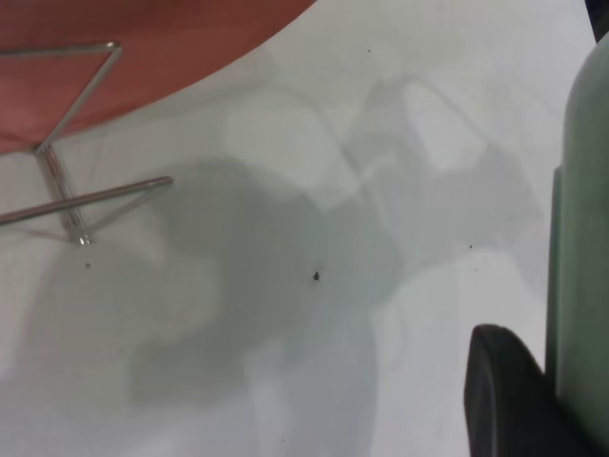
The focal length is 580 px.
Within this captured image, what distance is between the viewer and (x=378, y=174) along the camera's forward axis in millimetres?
368

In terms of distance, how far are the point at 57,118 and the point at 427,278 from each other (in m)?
0.25

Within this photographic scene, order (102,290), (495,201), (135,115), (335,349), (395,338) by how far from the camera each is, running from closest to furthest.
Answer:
(102,290)
(135,115)
(335,349)
(395,338)
(495,201)

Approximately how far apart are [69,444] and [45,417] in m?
0.01

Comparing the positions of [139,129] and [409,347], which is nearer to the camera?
[139,129]

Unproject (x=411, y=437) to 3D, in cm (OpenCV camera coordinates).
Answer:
(5.9, 11.9, 34.5)

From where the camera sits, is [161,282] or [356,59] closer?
[161,282]

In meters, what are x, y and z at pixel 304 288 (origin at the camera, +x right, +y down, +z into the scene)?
(-0.003, 0.028, 0.313)

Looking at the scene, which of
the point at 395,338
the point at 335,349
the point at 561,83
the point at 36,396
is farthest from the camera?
the point at 561,83

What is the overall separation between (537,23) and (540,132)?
11.4cm

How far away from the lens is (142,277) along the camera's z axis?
254mm

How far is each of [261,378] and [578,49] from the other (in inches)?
20.06

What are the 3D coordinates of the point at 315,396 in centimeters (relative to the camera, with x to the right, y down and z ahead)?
(0.2, 8.4, 30.5)

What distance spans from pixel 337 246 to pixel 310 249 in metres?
0.02

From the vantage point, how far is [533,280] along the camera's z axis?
464 mm

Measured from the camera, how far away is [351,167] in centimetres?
35.3

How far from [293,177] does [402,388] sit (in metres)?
0.14

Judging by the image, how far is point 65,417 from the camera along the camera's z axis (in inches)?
8.83

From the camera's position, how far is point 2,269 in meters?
0.22

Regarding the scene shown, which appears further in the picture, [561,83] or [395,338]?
[561,83]

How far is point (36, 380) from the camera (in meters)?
0.22

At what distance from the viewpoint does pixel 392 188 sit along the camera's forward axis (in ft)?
1.23

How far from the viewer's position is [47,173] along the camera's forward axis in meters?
0.23
